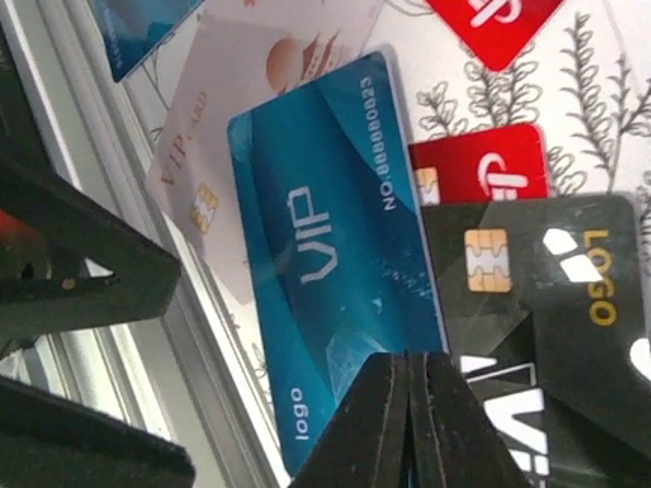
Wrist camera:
> Cropping away the half of the image with the thin card near (475, 166), which half would be kept, right or left?
left
> To fix the centring error on the thin card near (475, 166), should the camera be rotated right or left?
right
> If you swept your eyes up from the bottom edge of the picture, which of the thin card near (475, 166) or the blue card near (338, 252) would you come to first?
the blue card
